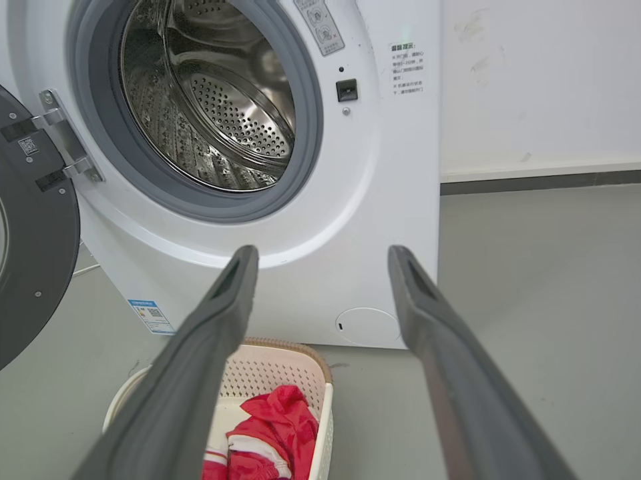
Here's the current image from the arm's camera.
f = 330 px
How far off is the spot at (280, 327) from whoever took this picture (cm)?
Around 63.2 centimeters.
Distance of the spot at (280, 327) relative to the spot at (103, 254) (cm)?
35.7 centimeters
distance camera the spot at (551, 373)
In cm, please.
It's roughly 55.4 centimeters from the lens.
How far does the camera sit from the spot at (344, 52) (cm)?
I'd say 34.6 centimeters.
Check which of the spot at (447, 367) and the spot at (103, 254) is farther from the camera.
The spot at (103, 254), I'd say.
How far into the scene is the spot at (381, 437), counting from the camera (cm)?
Close to 52.5 centimeters.
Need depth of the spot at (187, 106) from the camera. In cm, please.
About 78.4 centimeters.
